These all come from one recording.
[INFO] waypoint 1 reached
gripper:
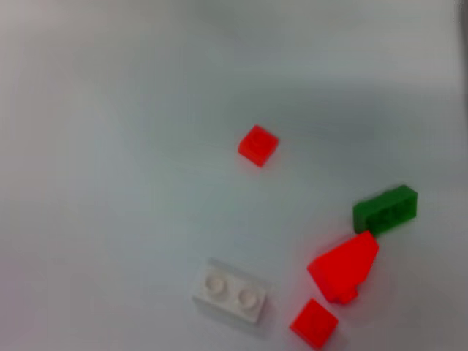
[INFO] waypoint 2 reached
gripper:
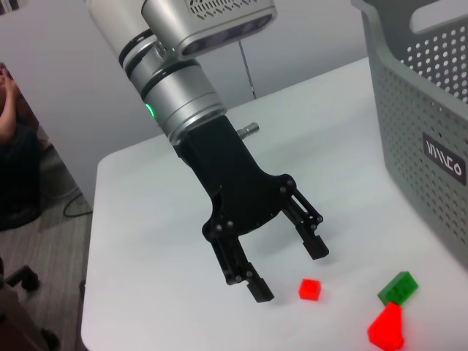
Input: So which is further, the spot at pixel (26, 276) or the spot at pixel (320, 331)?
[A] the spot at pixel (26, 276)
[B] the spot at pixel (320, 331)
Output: [A]
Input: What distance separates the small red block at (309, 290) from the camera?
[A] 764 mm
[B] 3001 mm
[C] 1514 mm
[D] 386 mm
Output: [D]
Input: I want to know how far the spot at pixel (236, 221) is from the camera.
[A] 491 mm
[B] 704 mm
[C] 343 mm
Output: [C]
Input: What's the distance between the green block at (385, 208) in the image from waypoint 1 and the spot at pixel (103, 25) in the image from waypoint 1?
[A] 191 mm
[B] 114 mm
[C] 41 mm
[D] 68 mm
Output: [A]
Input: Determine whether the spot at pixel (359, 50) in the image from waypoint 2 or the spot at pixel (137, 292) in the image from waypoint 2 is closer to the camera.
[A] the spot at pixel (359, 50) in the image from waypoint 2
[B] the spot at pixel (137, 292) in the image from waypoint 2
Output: [B]
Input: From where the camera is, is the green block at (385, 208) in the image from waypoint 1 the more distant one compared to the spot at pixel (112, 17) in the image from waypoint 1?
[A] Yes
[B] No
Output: [B]
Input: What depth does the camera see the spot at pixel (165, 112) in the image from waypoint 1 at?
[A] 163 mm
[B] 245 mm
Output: [B]
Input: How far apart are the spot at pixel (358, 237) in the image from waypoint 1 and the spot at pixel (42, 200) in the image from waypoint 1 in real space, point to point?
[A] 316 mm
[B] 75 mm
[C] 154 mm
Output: [C]
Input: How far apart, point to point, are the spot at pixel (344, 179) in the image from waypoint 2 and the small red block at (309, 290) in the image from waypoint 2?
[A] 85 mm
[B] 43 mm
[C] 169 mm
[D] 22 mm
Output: [C]
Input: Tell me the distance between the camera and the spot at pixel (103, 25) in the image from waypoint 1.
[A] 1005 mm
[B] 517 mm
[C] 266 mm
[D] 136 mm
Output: [C]
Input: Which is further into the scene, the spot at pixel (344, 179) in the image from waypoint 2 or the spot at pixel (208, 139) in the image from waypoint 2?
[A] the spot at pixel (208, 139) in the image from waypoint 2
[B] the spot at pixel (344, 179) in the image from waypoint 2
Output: [B]
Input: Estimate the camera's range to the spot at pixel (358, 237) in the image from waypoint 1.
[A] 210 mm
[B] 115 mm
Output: [A]
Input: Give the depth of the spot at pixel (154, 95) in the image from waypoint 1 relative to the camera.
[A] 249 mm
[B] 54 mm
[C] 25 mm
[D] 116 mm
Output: [A]
